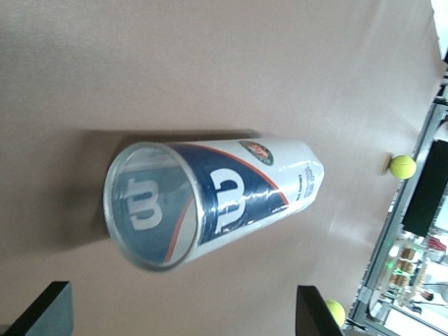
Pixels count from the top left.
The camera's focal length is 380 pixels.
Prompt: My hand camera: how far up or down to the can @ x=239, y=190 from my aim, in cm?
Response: 3.8 centimeters up.

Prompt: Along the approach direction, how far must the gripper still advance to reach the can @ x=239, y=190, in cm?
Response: 7.8 centimeters.

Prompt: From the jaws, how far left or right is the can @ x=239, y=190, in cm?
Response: 2.9 centimeters to the right.

